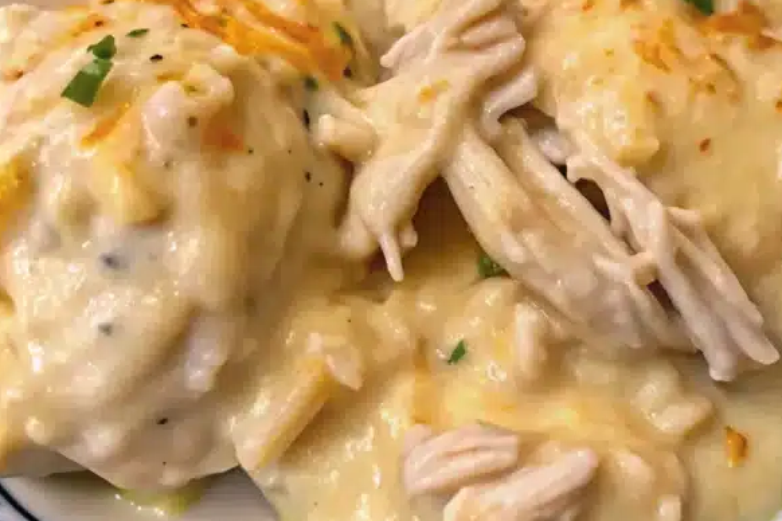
1. Say the depth of the shredded chicken at x=683, y=267.
Approximately 29.4 centimetres
